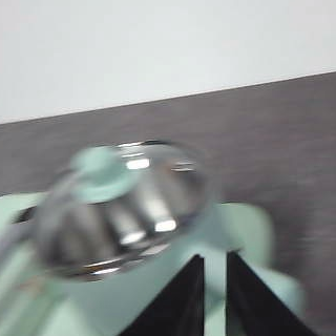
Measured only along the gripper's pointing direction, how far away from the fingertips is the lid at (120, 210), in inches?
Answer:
Approx. 9.2 inches.
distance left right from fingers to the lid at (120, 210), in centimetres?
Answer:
7.5 centimetres to the left, roughly.
